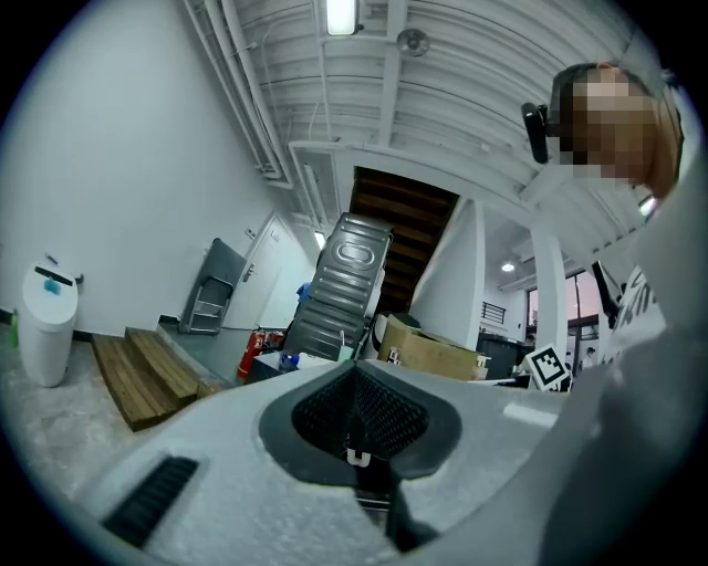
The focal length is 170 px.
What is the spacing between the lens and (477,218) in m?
1.46

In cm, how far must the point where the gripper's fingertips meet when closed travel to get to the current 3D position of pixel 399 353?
88.7

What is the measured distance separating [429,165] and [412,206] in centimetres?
66.4

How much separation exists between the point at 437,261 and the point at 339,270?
1726 mm

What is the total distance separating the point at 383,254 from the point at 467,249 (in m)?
0.95

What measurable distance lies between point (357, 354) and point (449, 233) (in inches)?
79.95

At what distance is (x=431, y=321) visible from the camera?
74.17 inches

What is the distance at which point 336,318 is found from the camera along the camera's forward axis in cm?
120.4

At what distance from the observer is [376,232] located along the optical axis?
1.42m

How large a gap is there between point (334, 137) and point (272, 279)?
8.969ft

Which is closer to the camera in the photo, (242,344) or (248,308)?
(242,344)

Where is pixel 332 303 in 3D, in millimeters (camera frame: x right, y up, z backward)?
(-168, -182, -1237)

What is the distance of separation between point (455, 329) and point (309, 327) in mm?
1239

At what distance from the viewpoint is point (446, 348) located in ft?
2.82

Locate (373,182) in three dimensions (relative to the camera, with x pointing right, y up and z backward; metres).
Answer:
(0.226, 1.177, -1.867)

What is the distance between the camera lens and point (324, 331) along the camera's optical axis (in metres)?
1.18

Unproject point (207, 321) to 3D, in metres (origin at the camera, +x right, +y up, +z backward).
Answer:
(-1.780, -0.509, -1.602)

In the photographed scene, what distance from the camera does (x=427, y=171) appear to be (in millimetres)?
1450

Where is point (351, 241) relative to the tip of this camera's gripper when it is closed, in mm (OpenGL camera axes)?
(-38, 373, -1278)

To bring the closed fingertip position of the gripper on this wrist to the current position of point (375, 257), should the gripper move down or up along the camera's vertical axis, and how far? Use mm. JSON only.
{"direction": "up", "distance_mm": 236}

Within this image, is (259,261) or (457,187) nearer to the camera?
(457,187)

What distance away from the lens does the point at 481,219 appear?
145.3 cm

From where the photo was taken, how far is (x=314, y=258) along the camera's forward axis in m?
5.06

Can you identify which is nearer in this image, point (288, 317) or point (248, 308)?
point (248, 308)

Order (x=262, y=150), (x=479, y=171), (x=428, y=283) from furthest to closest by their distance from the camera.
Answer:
(x=428, y=283) → (x=262, y=150) → (x=479, y=171)

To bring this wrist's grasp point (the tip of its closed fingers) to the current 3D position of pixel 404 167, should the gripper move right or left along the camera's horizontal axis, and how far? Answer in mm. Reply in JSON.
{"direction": "right", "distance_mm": 503}

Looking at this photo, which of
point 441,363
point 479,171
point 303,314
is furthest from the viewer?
point 479,171
